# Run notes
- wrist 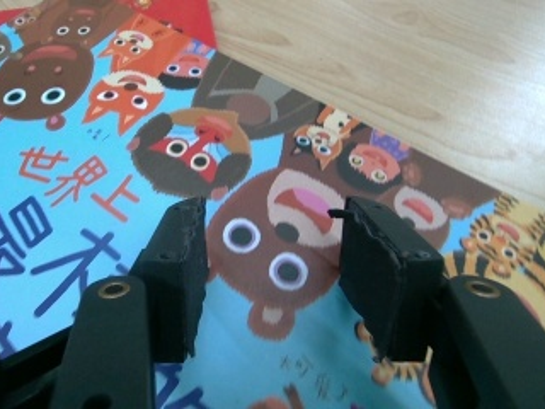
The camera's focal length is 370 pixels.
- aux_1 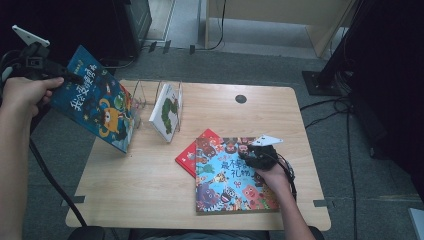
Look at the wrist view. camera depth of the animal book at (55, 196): 12.0 centimetres
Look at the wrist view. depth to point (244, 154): 13.2 centimetres
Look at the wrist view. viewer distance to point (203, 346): 9.9 centimetres
